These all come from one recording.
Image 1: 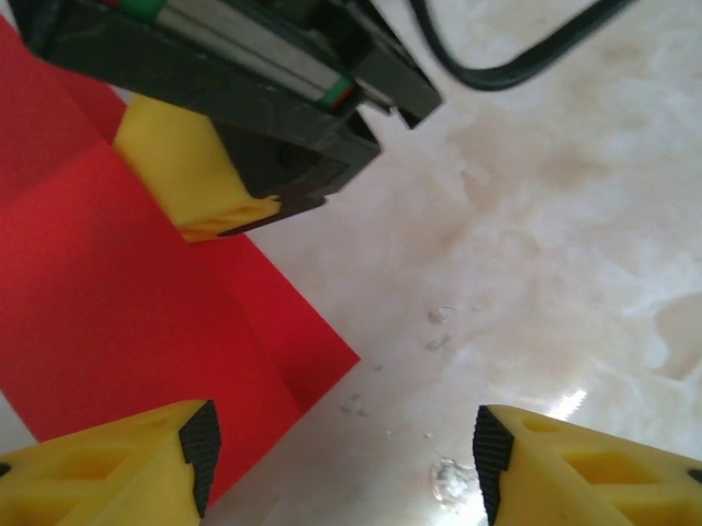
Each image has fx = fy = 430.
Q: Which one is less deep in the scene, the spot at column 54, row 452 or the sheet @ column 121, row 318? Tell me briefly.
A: the spot at column 54, row 452
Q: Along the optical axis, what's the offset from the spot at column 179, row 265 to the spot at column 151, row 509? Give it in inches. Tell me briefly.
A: Around -2.4 in, I think.
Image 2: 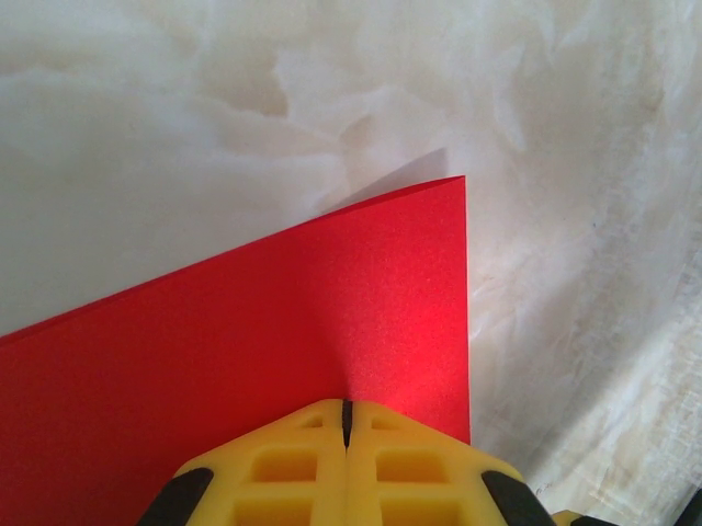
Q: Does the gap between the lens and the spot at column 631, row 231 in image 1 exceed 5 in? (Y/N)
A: Y.
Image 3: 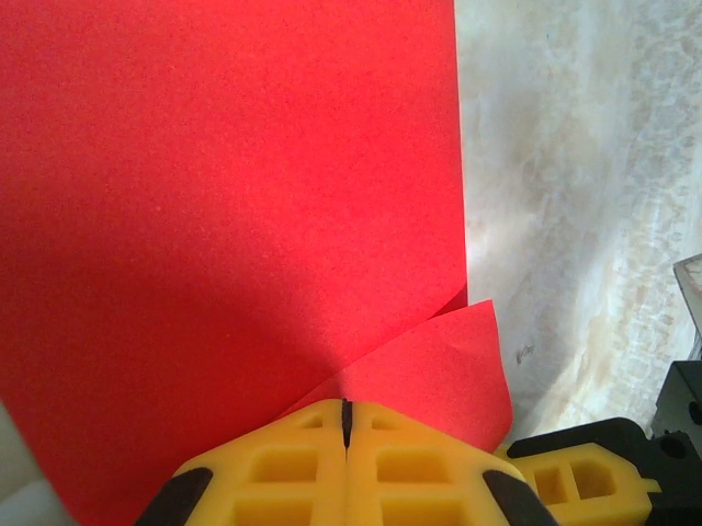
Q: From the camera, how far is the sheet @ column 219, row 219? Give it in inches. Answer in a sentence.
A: I'd say 2.7 in.
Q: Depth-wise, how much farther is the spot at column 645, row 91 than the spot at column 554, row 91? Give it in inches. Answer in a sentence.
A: The spot at column 645, row 91 is 2.9 in farther back.
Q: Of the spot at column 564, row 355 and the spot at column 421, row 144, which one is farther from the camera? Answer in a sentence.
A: The spot at column 564, row 355 is the more distant one.
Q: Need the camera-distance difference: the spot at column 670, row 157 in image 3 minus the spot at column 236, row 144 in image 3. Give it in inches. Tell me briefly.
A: Approximately 8.4 in.
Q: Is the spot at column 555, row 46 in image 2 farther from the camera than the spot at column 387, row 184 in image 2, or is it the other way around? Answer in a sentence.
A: The farther one is the spot at column 555, row 46 in image 2.
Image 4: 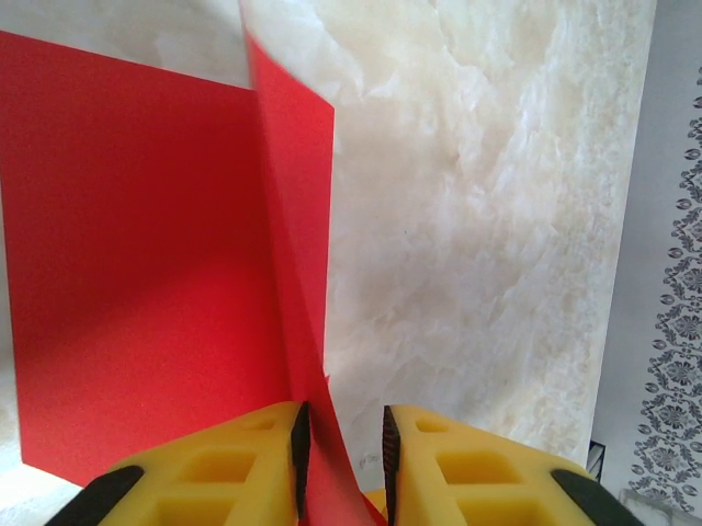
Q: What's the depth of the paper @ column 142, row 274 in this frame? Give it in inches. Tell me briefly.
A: Estimated at 4.5 in.
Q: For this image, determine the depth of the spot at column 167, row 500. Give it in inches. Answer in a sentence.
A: I'd say 2.3 in.
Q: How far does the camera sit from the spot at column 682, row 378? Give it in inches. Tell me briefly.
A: Looks like 21.1 in.
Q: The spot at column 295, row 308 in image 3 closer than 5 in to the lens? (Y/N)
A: Y.
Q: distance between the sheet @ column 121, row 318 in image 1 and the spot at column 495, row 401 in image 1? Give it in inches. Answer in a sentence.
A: The distance is about 5.0 in.
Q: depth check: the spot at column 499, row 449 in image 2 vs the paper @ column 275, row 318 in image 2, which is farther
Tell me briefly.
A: The spot at column 499, row 449 in image 2, I'd say.
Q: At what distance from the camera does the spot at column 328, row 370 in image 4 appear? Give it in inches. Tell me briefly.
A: Roughly 7.0 in.
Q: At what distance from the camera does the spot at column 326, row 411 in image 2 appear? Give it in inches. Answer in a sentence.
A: It's about 3.3 in away.
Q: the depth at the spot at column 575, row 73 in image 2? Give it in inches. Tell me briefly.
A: Looks like 4.6 in.
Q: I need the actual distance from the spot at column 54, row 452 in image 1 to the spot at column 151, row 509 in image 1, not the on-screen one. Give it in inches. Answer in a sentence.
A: It's about 0.7 in.
